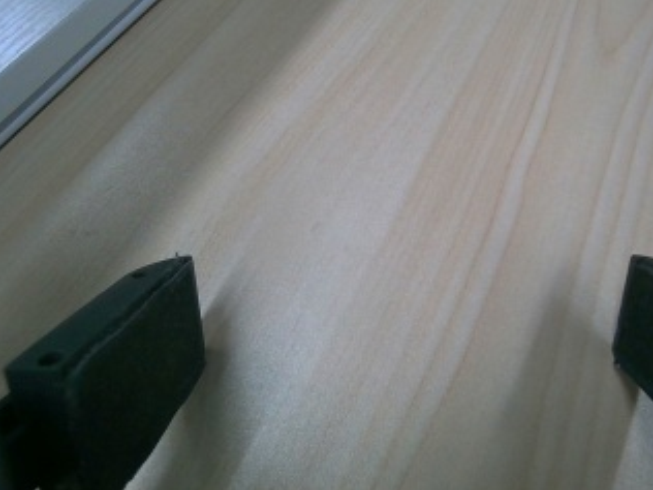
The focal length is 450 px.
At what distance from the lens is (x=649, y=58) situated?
134mm

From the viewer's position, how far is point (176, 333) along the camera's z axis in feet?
0.254

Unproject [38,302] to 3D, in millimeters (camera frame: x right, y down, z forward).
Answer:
(-66, 13, 108)

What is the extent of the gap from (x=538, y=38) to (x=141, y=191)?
131 mm

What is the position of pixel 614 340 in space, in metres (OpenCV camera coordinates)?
(0.062, 0.021, 0.091)

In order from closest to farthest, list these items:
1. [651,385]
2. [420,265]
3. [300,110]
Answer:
[651,385] → [420,265] → [300,110]

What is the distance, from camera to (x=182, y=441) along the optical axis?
0.300ft

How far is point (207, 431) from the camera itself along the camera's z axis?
9.2 cm

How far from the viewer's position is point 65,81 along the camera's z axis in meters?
0.142

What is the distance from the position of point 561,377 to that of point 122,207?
0.112 m

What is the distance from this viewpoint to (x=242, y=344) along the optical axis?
0.100 metres

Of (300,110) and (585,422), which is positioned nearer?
(585,422)

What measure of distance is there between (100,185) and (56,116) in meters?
0.031

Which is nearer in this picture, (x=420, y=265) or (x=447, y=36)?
(x=420, y=265)

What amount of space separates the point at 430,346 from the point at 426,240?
1.03 inches

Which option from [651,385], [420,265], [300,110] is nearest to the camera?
[651,385]

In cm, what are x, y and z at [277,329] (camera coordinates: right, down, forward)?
(-1.1, 1.9, 10.1)

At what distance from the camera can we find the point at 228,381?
0.096 meters

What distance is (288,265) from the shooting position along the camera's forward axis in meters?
0.108

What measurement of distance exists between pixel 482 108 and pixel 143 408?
11.4 centimetres

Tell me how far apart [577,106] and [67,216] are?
0.144 metres

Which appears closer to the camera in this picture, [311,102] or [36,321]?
[36,321]

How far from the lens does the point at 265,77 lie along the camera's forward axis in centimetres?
13.9
